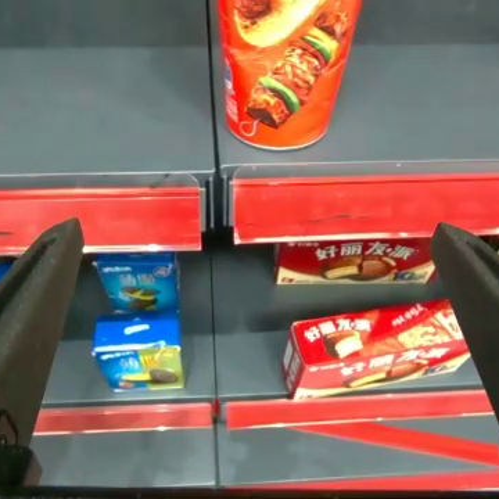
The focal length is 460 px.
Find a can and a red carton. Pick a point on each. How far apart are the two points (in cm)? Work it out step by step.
Can: pixel (287, 36), depth ≈ 22.0 cm
Red carton: pixel (351, 351), depth ≈ 51.4 cm
Gap across the image ≈ 24.5 cm
Depth gap = 51.4 - 22.0 = 29.4 cm
Straight-line distance = √(gap across the image² + depth gap²) = √(24.5² + 29.4²) = 38.3 cm
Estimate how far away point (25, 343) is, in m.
0.088
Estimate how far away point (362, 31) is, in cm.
34.8
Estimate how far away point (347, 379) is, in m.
0.546
